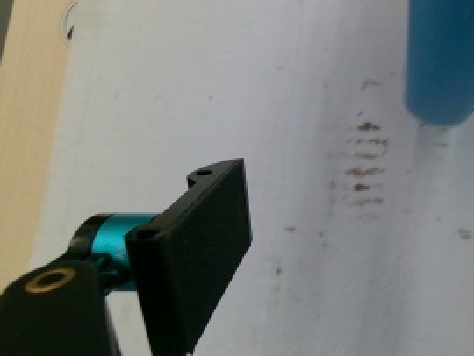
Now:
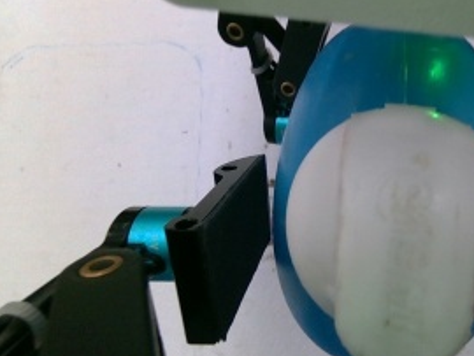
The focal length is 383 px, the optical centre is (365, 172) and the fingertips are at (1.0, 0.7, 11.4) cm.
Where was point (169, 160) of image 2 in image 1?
[261, 96]
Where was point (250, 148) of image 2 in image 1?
[345, 88]
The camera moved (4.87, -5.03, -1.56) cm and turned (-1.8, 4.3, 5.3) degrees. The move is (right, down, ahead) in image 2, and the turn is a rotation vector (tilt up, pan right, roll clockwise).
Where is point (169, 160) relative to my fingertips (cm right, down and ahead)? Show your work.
In image 1: (261, 96)
Lens distortion: small
Corrected for the turn = (261, 96) rotated by (1.8, -4.3, -5.3) degrees = (221, 93)
Parallax in y = 93 - 160 = -67 px
Pixels from centre = 93 - 172 = -79 px
Depth = (focal length × move down - pixels from centre × move ahead) / parallax = (383 × (-5.03) - (-79) × (-1.56)) / (-67) = (-1926.49 - 123.24) / (-67) = -2049.73 / (-67) = 30.6 cm
Right of the camera ≈ -15.8 cm
Down from the camera ≈ -0.9 cm
Offset = (right, down, depth) - fingertips = (-15.8, -0.9, 30.6) - (1.0, 0.7, 11.4) = (-16.8, -1.6, 19.2) cm
Between the fingers? no
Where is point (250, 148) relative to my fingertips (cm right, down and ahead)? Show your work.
In image 1: (345, 88)
Lens distortion: small
Corrected for the turn = (345, 88) rotated by (1.8, -4.3, -5.3) degrees = (307, 78)
Parallax in y = 78 - 148 = -70 px
Pixels from centre = 78 - 172 = -94 px
Depth = (focal length × move down - pixels from centre × move ahead) / parallax = (383 × (-5.03) - (-94) × (-1.56)) / (-70) = (-1926.49 - 146.64) / (-70) = -2073.13 / (-70) = 29.6 cm
Right of the camera = (x - centre x) × depth / focal length = (250 - 365) × 29.6 / 383 = -8.9 cm
Down from the camera = (y - centre y) × depth / focal length = (148 - 172) × 29.6 / 383 = -1.9 cm
Offset = (right, down, depth) - fingertips = (-8.9, -1.9, 29.6) - (1.0, 0.7, 11.4) = (-9.9, -2.6, 18.2) cm
Between the fingers? no
